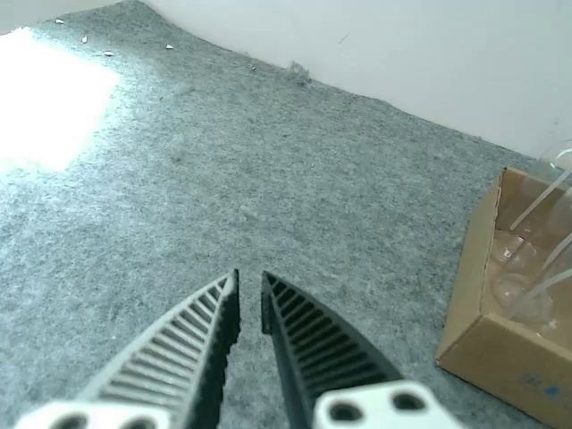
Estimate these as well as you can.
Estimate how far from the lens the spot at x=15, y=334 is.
19.1 cm.
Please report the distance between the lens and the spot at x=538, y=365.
18.9 cm.
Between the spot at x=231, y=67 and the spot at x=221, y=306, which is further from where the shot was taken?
The spot at x=231, y=67.
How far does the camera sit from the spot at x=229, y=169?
29.1 cm.
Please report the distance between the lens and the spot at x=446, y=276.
25.4 cm.
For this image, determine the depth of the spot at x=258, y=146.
31.6 cm.
